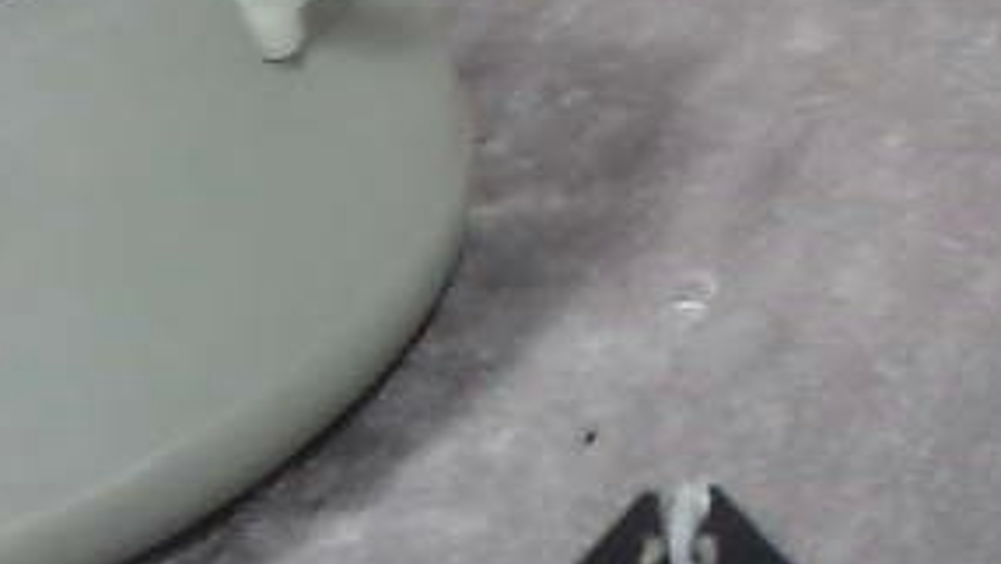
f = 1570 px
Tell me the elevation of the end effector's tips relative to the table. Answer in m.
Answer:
0.127
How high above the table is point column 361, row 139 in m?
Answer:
0.070
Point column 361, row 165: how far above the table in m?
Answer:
0.065
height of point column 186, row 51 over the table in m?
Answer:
0.108
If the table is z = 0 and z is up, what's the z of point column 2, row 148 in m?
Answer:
0.108
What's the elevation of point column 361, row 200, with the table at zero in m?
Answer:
0.058
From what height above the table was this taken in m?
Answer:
0.219
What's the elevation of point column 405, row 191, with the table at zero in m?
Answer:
0.050
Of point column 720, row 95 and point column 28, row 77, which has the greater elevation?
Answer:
point column 28, row 77
